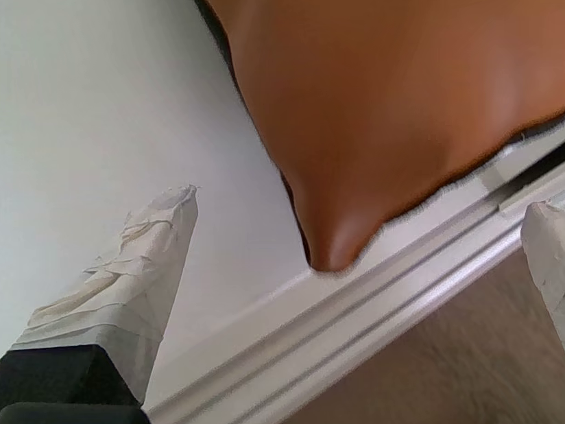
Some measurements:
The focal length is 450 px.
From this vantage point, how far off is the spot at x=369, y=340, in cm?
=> 64.5 cm
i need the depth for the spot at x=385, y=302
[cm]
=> 66.7 cm
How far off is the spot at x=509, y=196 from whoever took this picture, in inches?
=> 30.1 in
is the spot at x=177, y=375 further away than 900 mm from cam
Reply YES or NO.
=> NO
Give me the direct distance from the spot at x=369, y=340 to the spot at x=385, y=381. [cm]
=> 9.6 cm
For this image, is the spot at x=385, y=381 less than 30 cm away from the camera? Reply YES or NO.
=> NO
